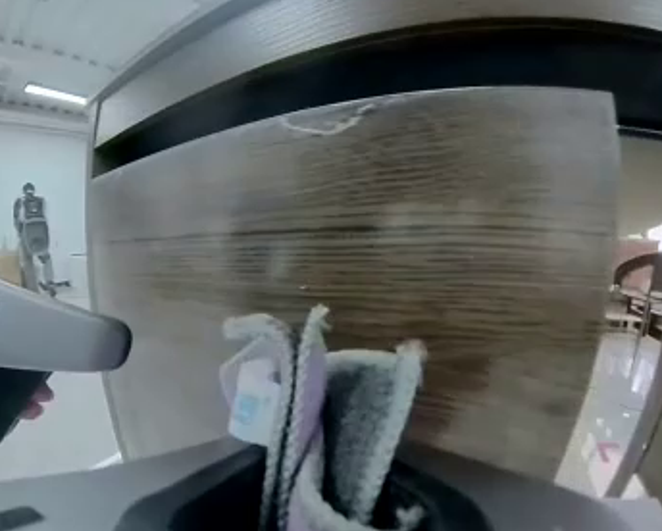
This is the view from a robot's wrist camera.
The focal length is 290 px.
(1) If you stretched a string from the surface at (391, 116) straight to the surface at (210, 389), how long would it be (m)? Tell me briefly.
Solution: Close to 0.190 meters.
(2) Find the depth of the surface at (480, 406). Use m. Tell me briefly.
Solution: Maybe 0.110 meters.
(3) Which is farther from the spot the photo was taken from, the surface at (391, 116) or the surface at (179, 191)? Tell me briefly.
Solution: It would be the surface at (179, 191).
(4) Given 0.3 meters, is the surface at (210, 389) nearer the camera than that?
Solution: yes
(5) How far back from the lens is the surface at (170, 195) (m)? Tell me briefly.
Solution: It's roughly 0.175 meters from the lens.
(6) From the surface at (410, 166), how far is the surface at (170, 195) (m)? Tell me briefly.
Solution: My estimate is 0.151 meters.
(7) Determine whether the surface at (170, 75) is located at a distance greater than 0.1 meters from the camera.
Solution: yes
